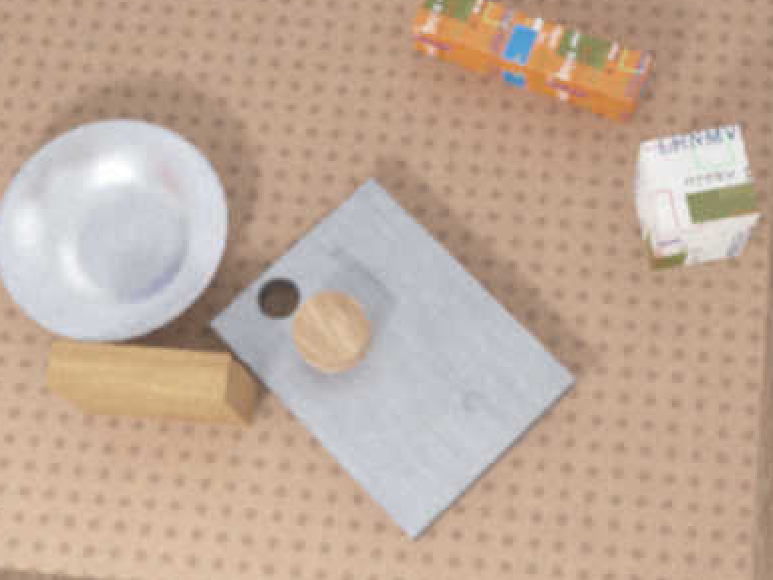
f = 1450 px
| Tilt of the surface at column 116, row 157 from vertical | 46 degrees |
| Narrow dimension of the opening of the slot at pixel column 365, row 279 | 1.0 centimeters |
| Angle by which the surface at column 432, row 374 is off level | 0 degrees |
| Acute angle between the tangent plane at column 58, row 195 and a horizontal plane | 42 degrees |
